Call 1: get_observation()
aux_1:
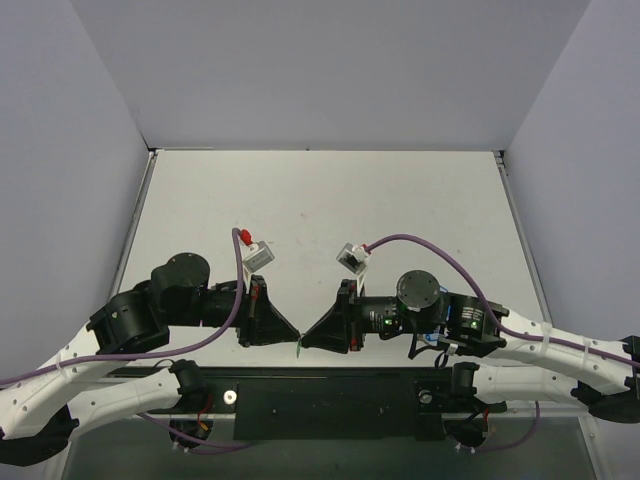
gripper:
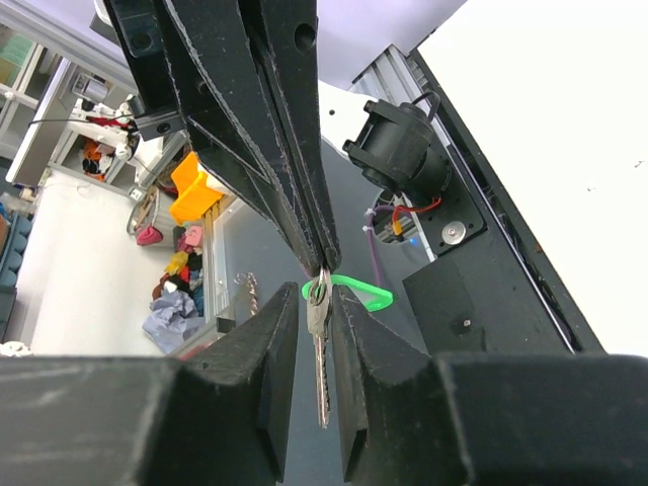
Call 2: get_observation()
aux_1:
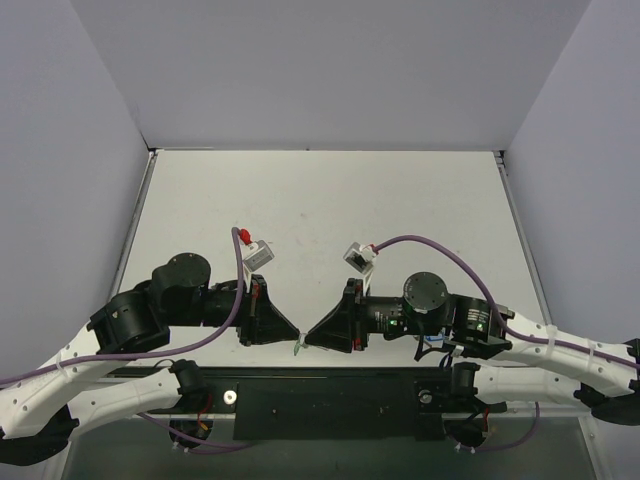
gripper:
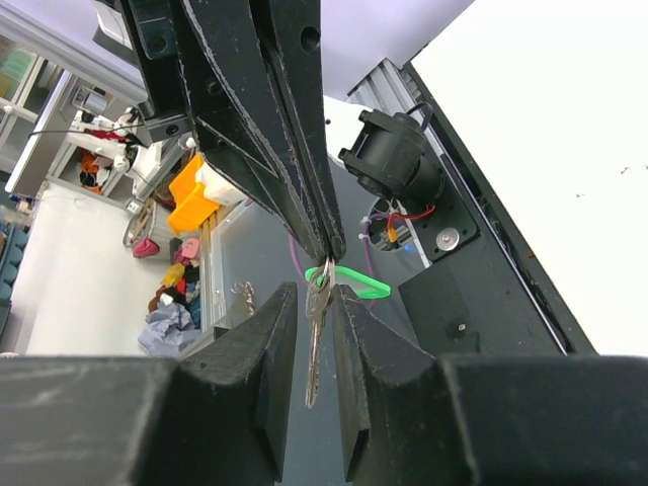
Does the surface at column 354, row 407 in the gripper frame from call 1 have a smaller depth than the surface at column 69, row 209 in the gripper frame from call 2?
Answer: yes
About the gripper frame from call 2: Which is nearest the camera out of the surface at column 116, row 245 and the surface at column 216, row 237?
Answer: the surface at column 216, row 237
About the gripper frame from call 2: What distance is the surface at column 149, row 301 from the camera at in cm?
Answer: 253.7 cm
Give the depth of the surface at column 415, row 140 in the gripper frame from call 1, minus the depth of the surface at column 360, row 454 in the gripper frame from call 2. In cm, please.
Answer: 34.3 cm
